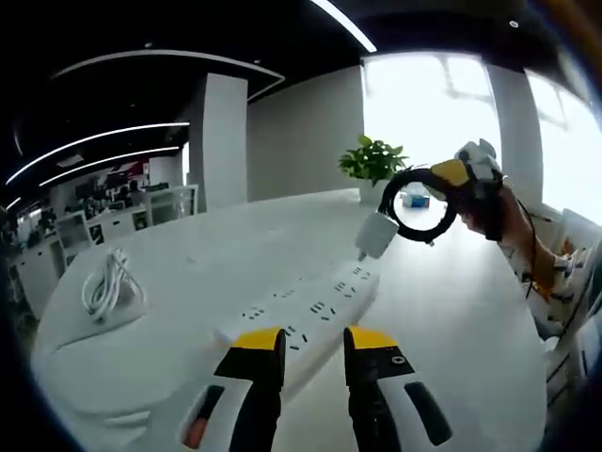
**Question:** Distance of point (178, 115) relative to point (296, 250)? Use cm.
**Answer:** 440.9 centimeters

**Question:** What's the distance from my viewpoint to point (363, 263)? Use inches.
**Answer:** 13.3 inches

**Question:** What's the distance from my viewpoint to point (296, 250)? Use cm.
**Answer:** 39.7 centimeters

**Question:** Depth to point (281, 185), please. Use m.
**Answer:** 3.240 meters

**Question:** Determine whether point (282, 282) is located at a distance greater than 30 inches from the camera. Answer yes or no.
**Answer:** no

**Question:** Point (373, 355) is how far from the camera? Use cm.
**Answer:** 7.7 centimeters

